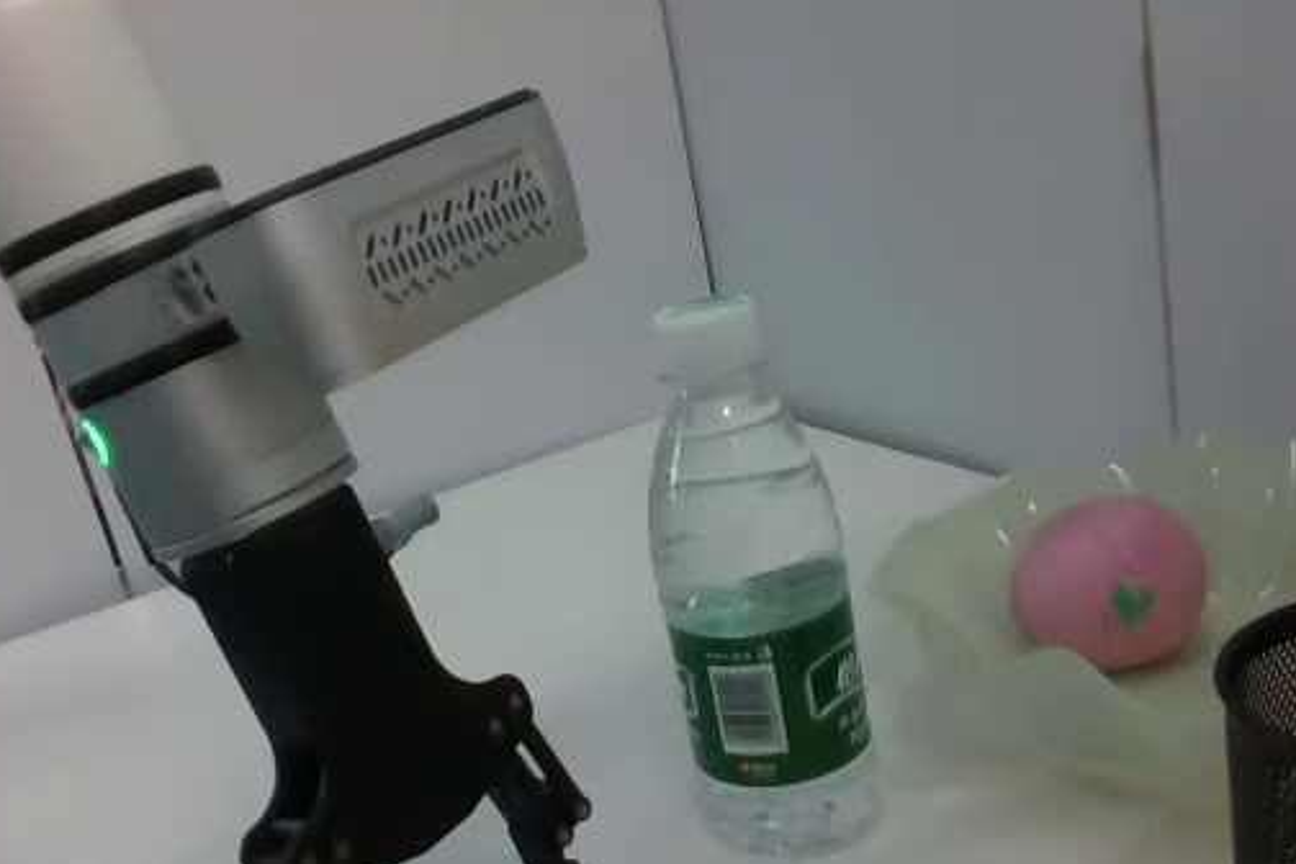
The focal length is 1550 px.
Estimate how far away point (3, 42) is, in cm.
33.5
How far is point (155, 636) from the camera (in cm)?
82.3
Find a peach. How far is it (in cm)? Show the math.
Position in the image: (1107, 582)
Edge pixels: (1029, 545), (1200, 617)
Span in pixels = √((1200 − 1029)² + (617 − 545)²) = 186 px
Actual span ≈ 6.3 cm
Depth = focal length × actual span / span in pixels = 1550 × 6.3 / 186 = 52.5 cm
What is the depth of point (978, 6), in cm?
69.7
